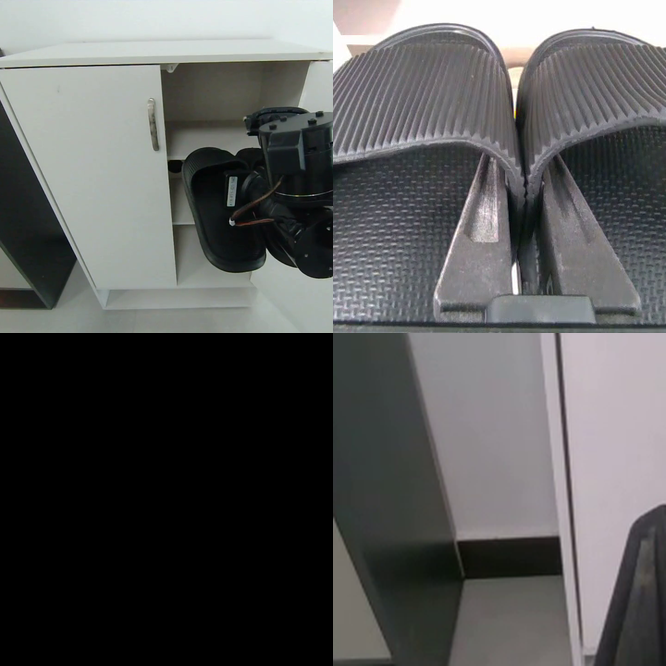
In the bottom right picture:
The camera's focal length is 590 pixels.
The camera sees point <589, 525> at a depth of 53 centimetres.
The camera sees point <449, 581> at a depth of 89 centimetres.
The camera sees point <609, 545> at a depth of 55 centimetres.
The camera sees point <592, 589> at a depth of 58 centimetres.
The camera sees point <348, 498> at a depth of 57 centimetres.
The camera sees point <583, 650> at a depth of 64 centimetres.
